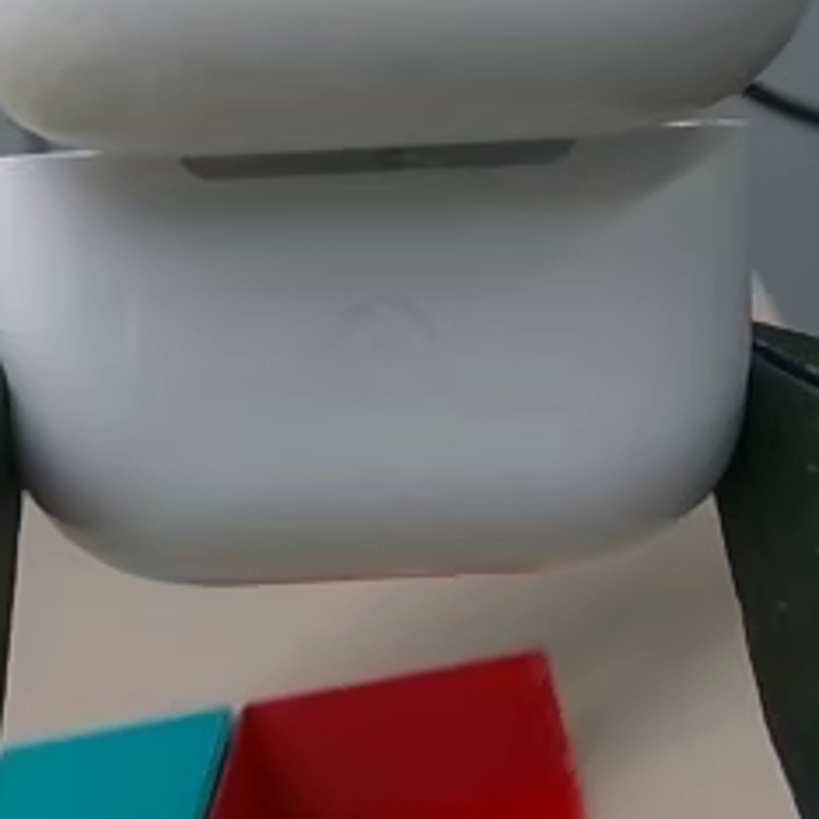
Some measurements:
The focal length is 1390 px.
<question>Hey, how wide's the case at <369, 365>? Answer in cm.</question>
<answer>2.6cm</answer>
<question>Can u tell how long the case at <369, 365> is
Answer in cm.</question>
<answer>4.7cm</answer>
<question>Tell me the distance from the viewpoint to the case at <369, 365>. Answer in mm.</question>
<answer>85mm</answer>
